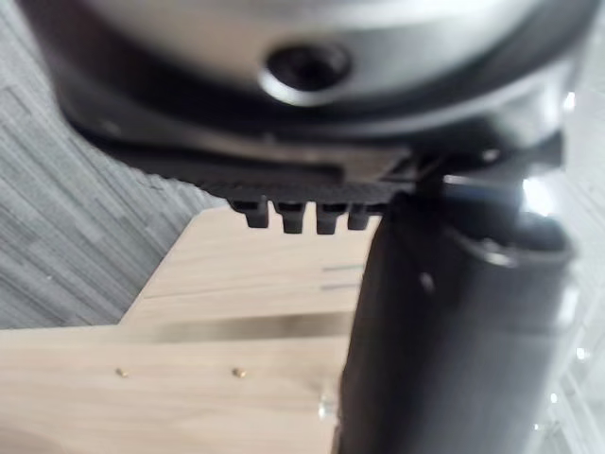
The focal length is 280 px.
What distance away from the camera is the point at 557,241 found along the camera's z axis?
4.2 centimetres

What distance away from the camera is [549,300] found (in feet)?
0.134

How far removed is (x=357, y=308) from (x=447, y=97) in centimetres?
4.2

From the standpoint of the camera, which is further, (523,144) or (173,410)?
(173,410)

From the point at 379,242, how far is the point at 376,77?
32 mm

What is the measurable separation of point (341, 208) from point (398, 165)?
2.04 inches

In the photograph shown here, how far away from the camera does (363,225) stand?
126 mm

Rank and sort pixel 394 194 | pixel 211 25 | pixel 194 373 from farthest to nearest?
pixel 194 373 > pixel 394 194 > pixel 211 25

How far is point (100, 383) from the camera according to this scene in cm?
15.2

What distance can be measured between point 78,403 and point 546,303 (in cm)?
22.3

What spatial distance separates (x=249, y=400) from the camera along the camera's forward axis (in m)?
0.143

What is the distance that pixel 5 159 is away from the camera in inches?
21.54

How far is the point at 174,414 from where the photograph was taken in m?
0.153

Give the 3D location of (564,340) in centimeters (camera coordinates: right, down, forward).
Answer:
(4.8, 1.8, 5.4)

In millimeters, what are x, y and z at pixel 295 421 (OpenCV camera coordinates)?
(-10, 90, 145)

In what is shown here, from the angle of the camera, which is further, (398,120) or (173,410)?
(173,410)

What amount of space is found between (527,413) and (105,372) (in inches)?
7.18

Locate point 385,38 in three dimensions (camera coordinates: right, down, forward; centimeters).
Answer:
(1.1, -3.1, 4.2)

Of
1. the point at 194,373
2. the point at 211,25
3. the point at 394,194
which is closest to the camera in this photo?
the point at 211,25

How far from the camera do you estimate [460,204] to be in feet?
0.151

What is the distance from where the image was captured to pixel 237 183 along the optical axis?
0.087 m

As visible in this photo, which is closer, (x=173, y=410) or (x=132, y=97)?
(x=132, y=97)

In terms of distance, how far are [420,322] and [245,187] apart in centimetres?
6.8
